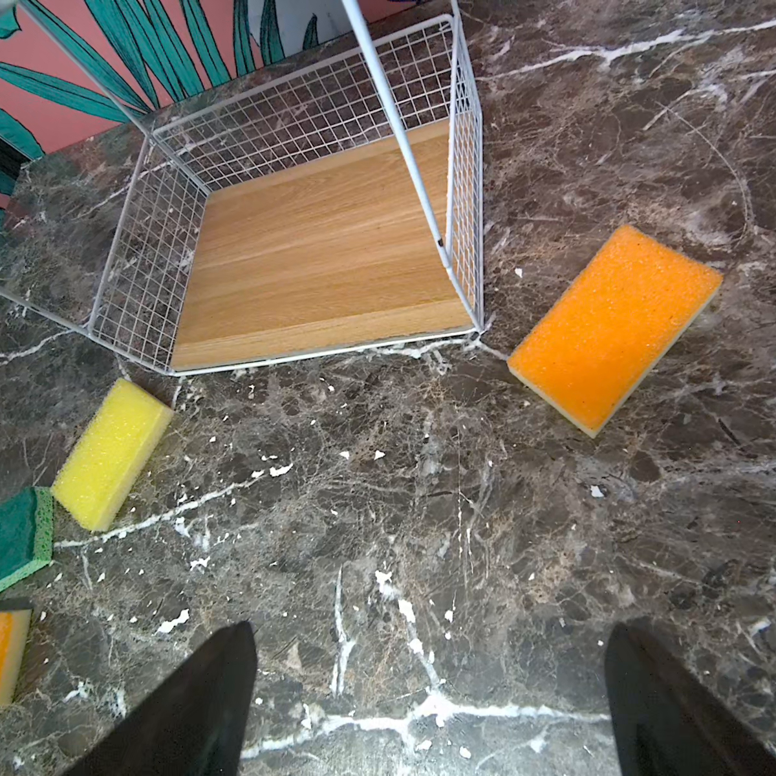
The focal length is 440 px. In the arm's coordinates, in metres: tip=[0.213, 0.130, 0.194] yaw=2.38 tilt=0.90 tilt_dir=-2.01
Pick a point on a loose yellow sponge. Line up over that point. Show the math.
Loose yellow sponge: at (113, 453)
Where the gripper would land: (536, 607)
Offset right in the picture: about -0.354 m
Offset up in the picture: about 0.114 m
Picture right, in the arm's axes = (cos(yaw), sin(yaw)) = (cos(2.38), sin(2.38)) = (-0.724, 0.690)
Picture up, in the arm's axes = (-sin(yaw), cos(yaw)) = (-0.690, -0.724)
Move = offset right * picture right + offset up * picture up = -0.354 * (-0.724, 0.690) + 0.114 * (-0.690, -0.724) = (0.178, -0.327) m
Target = tip + move = (0.213, 0.130) + (0.178, -0.327) = (0.391, -0.197) m
Length of the move = sqrt(0.178^2 + (-0.327)^2) = 0.372 m
Already lined up (within 0.02 m)? 0.372 >= 0.02, so no
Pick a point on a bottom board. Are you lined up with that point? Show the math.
Bottom board: at (322, 256)
Where the gripper would land: (536, 607)
Offset right in the picture: about -0.156 m
Offset up in the picture: about 0.262 m
Picture right, in the arm's axes = (cos(yaw), sin(yaw)) = (cos(2.38), sin(2.38)) = (-0.724, 0.690)
Picture up, in the arm's axes = (-sin(yaw), cos(yaw)) = (-0.690, -0.724)
Move = offset right * picture right + offset up * picture up = -0.156 * (-0.724, 0.690) + 0.262 * (-0.690, -0.724) = (-0.068, -0.297) m
Target = tip + move = (0.213, 0.130) + (-0.068, -0.297) = (0.145, -0.167) m
Length of the move = sqrt((-0.068)^2 + (-0.297)^2) = 0.305 m
Lined up (within 0.02 m)? 0.305 >= 0.02, so no
